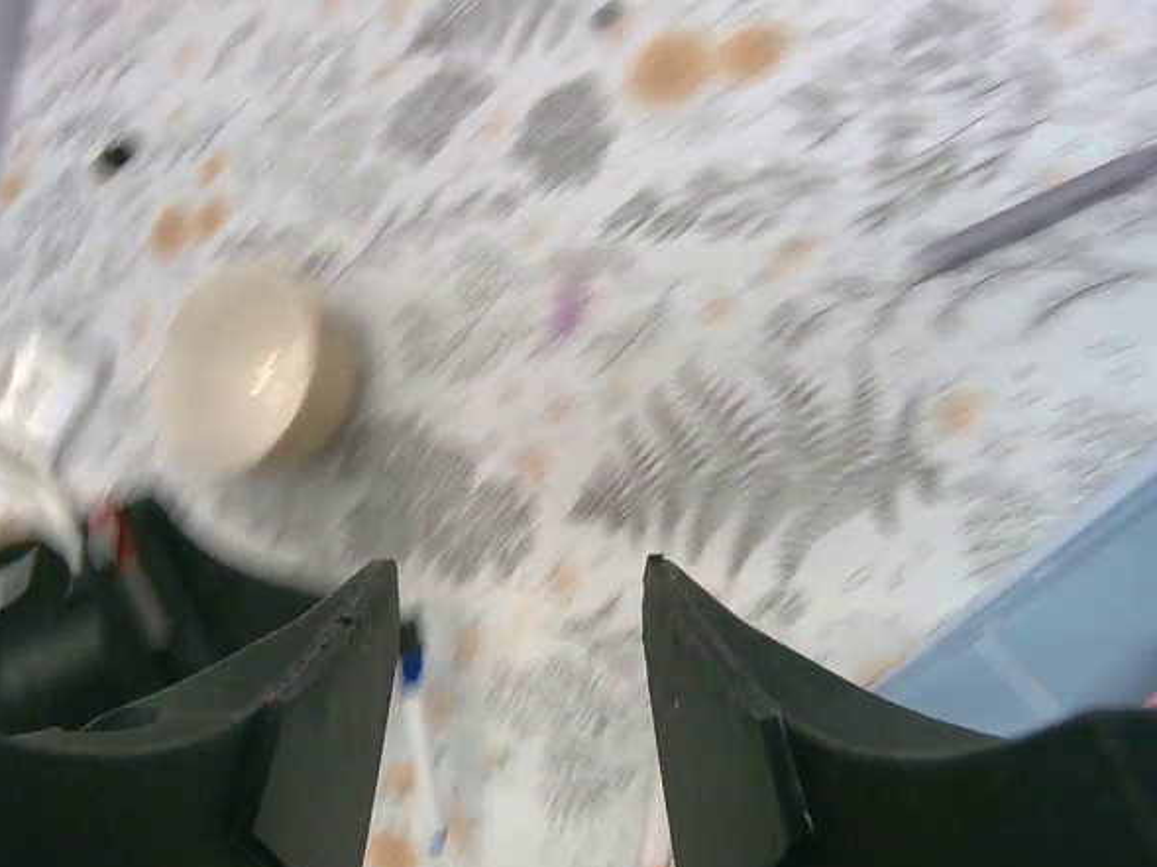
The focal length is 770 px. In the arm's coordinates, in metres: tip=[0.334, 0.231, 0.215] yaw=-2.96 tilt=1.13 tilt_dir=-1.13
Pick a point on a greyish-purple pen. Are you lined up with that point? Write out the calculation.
Greyish-purple pen: at (1124, 181)
Where the gripper would land if lowered straight down: (754, 607)
Gap right in the image ~ 0.143 m
Gap up in the image ~ 0.152 m
Image right, in the arm's axes = (cos(yaw), sin(yaw)) = (cos(-2.96), sin(-2.96)) = (-0.984, -0.181)
Image up, in the arm's axes = (-sin(yaw), cos(yaw)) = (0.181, -0.984)
Move = gap right * image right + gap up * image up = 0.143 * (-0.984, -0.181) + 0.152 * (0.181, -0.984) = (-0.113, -0.175) m
Goal = tip + move = (0.334, 0.231) + (-0.113, -0.175) = (0.221, 0.056) m
Distance to move = sqrt((-0.113)**2 + (-0.175)**2) = 0.208 m
Lined up (within 0.02 m)? 0.208 >= 0.02, so no
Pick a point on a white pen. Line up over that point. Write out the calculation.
White pen: at (421, 777)
Where the gripper would land if lowered straight down: (754, 607)
Gap right in the image ~ -0.168 m
Gap up in the image ~ -0.082 m
Image right, in the arm's axes = (cos(yaw), sin(yaw)) = (cos(-2.96), sin(-2.96)) = (-0.984, -0.181)
Image up, in the arm's axes = (-sin(yaw), cos(yaw)) = (0.181, -0.984)
Move = gap right * image right + gap up * image up = -0.168 * (-0.984, -0.181) + (-0.082) * (0.181, -0.984) = (0.150, 0.111) m
Goal = tip + move = (0.334, 0.231) + (0.150, 0.111) = (0.484, 0.342) m
Distance to move = sqrt(0.150**2 + 0.111**2) = 0.187 m
Lined up before moving (within 0.02 m)? 0.187 >= 0.02, so no
